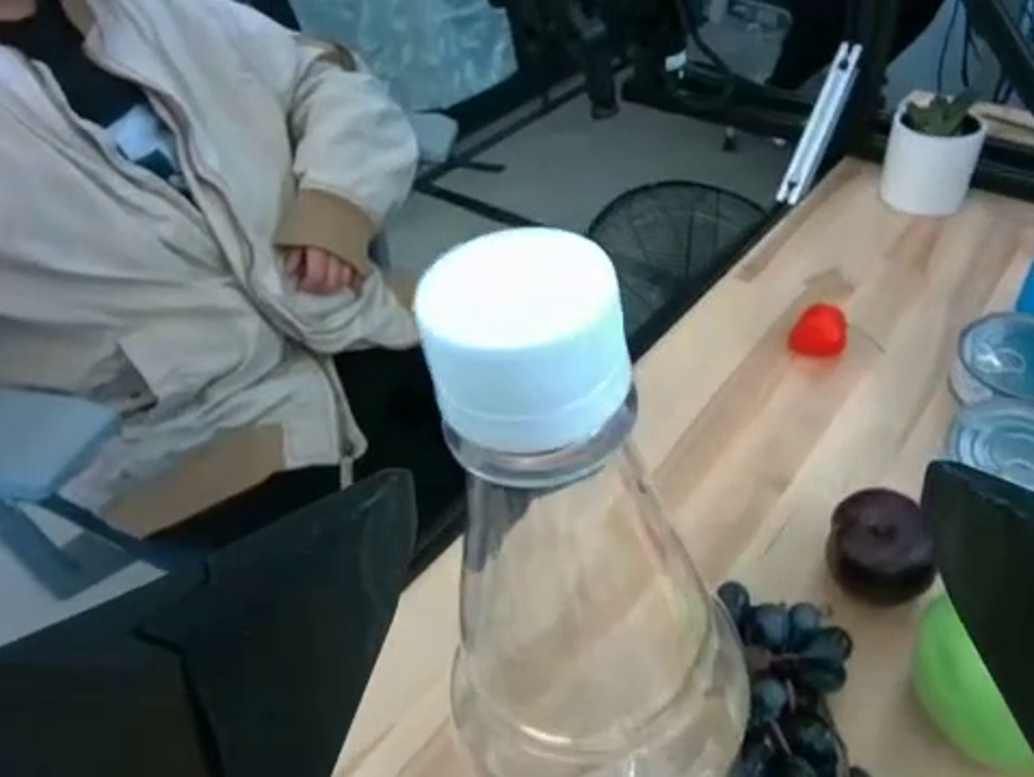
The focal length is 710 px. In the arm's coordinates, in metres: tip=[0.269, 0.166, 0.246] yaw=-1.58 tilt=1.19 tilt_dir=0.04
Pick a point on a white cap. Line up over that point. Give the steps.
White cap: at (520, 310)
Going straight down, the gripper lands at: (702, 713)
Error right in the picture ≈ -0.021 m
Error up in the picture ≈ 0.012 m
Picture right, in the arm's axes = (cos(yaw), sin(yaw)) = (cos(-1.58), sin(-1.58)) = (-0.009, -1.000)
Picture up, in the arm's axes = (-sin(yaw), cos(yaw)) = (1.000, -0.009)
Move = error right × picture right + error up × picture up = -0.021 × (-0.009, -1.000) + 0.012 × (1.000, -0.009) = (0.012, 0.021) m
Goal = tip + move = (0.269, 0.166) + (0.012, 0.021) = (0.281, 0.187) m
Length of the move = √(0.012² + 0.021²) = 0.024 m
Lined up to begin with (within 0.02 m)? 0.024 ≥ 0.02, so no
